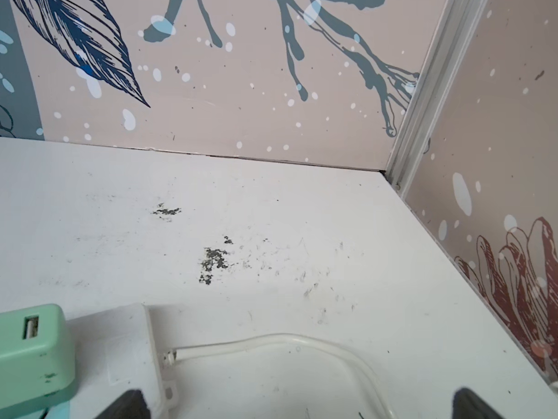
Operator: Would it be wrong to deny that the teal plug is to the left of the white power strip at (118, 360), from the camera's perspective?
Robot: Yes
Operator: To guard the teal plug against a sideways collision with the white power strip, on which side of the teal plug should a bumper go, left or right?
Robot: Right
